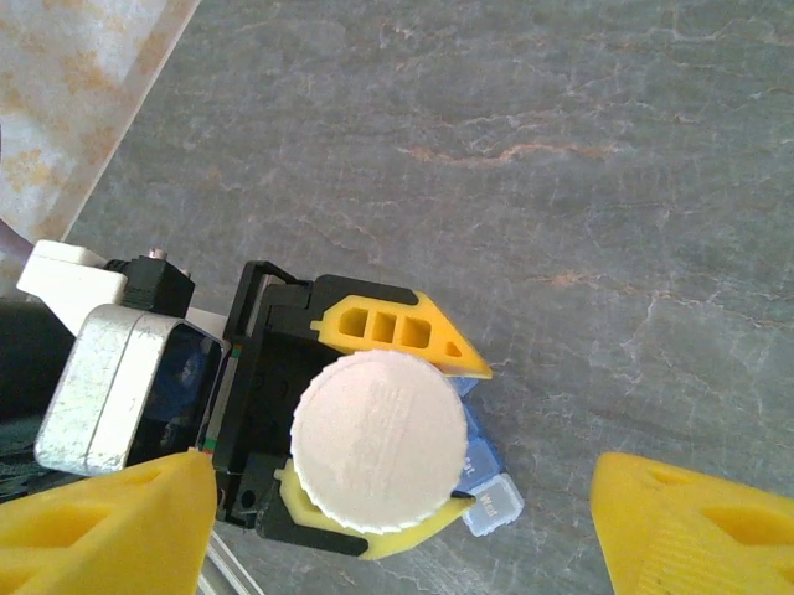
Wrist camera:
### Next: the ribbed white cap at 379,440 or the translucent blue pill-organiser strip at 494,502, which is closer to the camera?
That's the ribbed white cap.

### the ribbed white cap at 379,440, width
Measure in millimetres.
40 mm or so.

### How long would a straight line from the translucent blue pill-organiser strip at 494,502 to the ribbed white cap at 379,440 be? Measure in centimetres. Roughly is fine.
It's about 26 cm.

